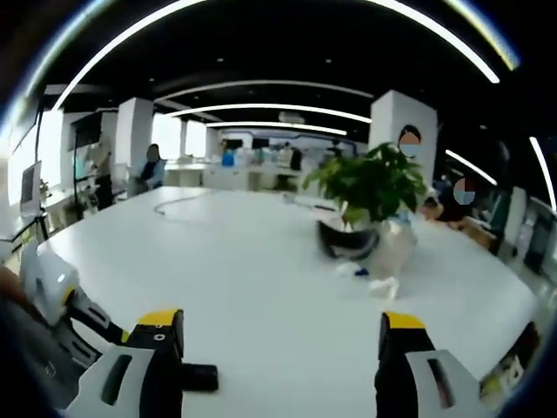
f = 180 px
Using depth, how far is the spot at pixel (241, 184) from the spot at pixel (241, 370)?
270.9 centimetres
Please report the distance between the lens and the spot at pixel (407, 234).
32.0 centimetres
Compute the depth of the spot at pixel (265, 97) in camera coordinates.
373.2 centimetres
